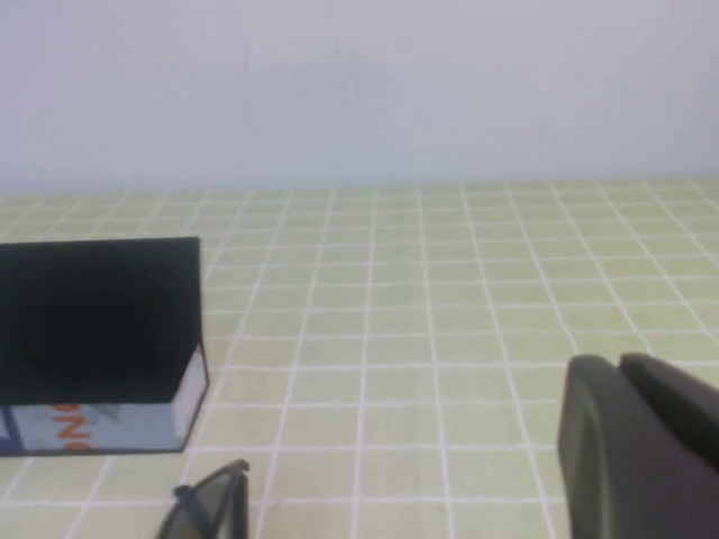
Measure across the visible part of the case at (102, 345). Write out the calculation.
Physical size ≈ 13.1 cm
Edges: (100, 240), (105, 452)
Size in pixels = √((105 − 100)² + (452 − 240)²) = 212 px
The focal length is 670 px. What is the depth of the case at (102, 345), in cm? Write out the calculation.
Depth = focal length × physical size / size in pixels = 670 × 13.1 / 212 = 41.4 cm
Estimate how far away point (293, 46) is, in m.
0.68
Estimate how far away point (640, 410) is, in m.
0.09
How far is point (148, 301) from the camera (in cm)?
42.9
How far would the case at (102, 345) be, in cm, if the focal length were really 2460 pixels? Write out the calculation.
Depth = focal length × physical size / size in pixels = 2460 × 13.1 / 212 = 152.0 cm
